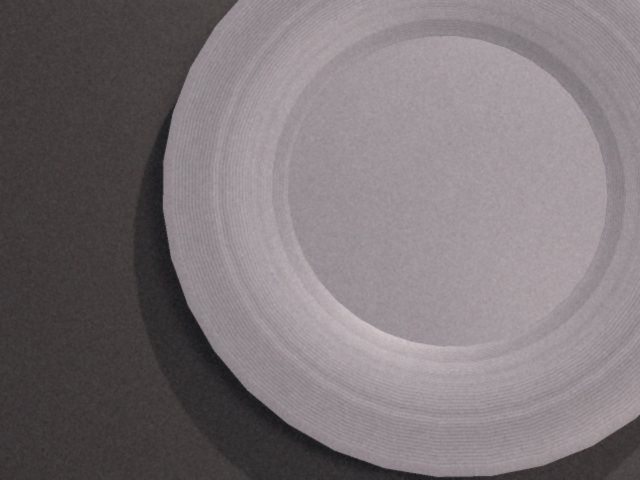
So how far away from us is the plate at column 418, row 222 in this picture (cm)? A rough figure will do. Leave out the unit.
31
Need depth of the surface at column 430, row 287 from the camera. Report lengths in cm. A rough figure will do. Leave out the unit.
31
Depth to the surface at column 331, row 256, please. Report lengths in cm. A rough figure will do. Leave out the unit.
31
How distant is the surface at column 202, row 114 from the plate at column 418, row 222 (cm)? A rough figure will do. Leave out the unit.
8
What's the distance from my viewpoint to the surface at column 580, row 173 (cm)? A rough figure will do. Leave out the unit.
32
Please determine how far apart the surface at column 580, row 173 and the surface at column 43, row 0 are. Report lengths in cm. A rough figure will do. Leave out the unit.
21
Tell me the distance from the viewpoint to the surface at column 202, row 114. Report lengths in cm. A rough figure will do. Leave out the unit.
31
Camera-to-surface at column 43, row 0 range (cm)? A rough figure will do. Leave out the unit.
33
